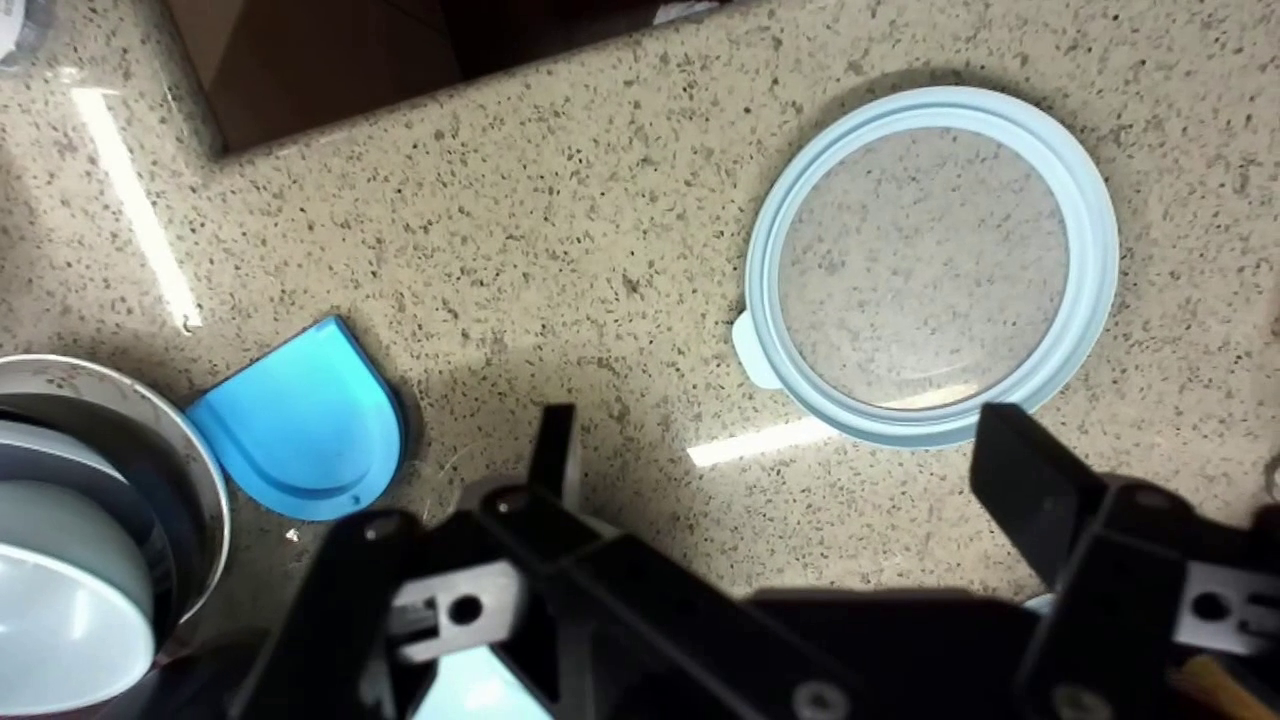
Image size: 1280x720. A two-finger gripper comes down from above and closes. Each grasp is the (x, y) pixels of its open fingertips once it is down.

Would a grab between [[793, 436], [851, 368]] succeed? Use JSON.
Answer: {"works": true}

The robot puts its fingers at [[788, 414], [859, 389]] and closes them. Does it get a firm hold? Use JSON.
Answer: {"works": false, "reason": "slips"}

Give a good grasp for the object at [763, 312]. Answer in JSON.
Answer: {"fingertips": [[785, 427], [837, 353]]}

